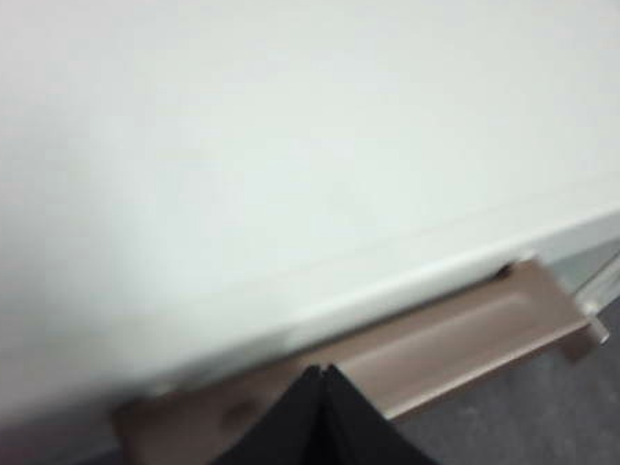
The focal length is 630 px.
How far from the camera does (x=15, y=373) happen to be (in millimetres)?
130

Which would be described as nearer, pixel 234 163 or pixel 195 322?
pixel 195 322

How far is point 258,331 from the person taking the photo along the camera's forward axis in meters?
0.149

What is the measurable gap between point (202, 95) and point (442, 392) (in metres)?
0.115

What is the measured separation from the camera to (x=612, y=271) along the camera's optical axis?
27.8 centimetres

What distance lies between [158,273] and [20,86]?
7.5cm

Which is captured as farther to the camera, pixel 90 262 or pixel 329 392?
pixel 90 262

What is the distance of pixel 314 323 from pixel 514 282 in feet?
0.241

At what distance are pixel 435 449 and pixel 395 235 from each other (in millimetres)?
224

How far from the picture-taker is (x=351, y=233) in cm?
17.6

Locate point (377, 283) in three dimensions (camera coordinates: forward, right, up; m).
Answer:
(0.167, 0.018, -0.014)

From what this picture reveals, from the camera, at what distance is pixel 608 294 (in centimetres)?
30.6

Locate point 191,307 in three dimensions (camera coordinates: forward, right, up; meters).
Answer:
(0.149, -0.028, -0.018)

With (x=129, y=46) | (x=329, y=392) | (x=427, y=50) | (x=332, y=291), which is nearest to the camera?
(x=329, y=392)

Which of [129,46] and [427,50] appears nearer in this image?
[129,46]

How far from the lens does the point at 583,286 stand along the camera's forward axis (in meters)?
0.282

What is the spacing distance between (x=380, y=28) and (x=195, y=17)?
72 millimetres

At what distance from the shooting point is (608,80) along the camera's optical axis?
10.37 inches

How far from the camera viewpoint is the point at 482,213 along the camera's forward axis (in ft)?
0.638

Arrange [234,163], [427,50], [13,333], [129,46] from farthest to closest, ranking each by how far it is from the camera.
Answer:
[427,50] → [129,46] → [234,163] → [13,333]

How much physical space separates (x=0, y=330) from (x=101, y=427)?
0.107ft

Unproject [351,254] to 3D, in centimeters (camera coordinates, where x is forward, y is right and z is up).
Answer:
(17.1, 1.1, -0.6)

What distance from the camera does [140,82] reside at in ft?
0.645
